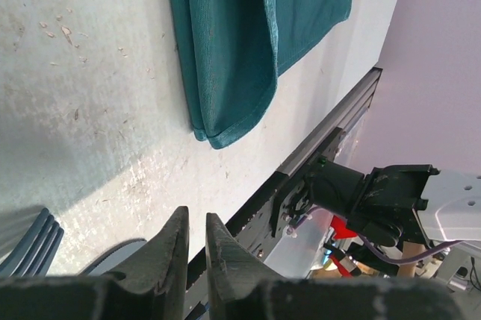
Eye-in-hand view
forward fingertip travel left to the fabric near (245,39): 88mm
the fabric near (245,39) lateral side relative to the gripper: right
